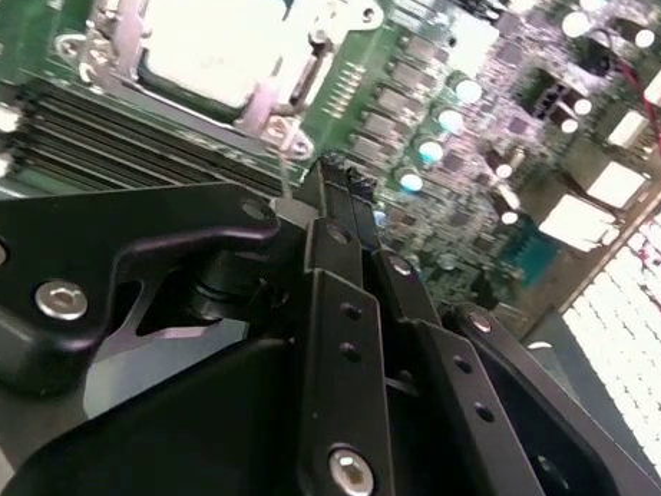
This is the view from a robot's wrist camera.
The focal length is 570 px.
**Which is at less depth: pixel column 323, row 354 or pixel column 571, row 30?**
Pixel column 323, row 354

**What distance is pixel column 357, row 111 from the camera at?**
21.9 cm

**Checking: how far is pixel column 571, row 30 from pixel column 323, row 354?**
17.2 cm

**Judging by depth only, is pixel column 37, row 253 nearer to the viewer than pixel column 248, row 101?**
Yep

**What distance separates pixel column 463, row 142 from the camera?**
22.8 cm

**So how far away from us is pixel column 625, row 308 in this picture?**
20.3 cm

